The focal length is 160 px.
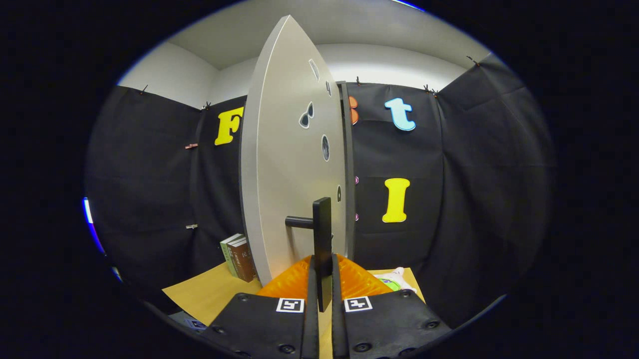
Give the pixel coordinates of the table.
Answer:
(209,296)

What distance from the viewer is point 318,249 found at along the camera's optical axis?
113 mm

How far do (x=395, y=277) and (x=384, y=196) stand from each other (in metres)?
0.505

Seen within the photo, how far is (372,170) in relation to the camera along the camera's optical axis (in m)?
0.875

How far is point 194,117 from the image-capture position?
869 millimetres

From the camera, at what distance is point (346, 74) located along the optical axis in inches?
36.02

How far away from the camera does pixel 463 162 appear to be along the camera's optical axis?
70.2cm

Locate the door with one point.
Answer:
(289,164)

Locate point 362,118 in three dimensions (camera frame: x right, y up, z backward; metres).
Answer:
(0.227, 0.459, -0.874)

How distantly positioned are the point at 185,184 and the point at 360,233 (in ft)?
4.099

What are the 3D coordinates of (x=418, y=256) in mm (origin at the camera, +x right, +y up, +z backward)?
(628, -536, -856)

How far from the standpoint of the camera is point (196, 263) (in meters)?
0.836

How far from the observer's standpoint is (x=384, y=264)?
879 millimetres

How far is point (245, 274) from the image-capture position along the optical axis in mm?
613

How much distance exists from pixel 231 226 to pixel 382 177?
100.4 cm

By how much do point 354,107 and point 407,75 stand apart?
0.651 metres
